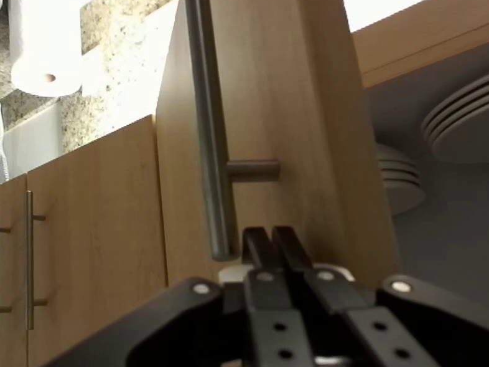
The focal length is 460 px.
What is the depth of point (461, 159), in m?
0.539
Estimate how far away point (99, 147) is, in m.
0.639
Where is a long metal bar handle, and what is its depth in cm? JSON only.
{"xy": [245, 169], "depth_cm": 19.1}
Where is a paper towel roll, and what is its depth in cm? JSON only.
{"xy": [43, 10], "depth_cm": 96.1}
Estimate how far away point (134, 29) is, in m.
1.074
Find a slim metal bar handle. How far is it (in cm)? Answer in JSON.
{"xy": [32, 301], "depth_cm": 64.8}
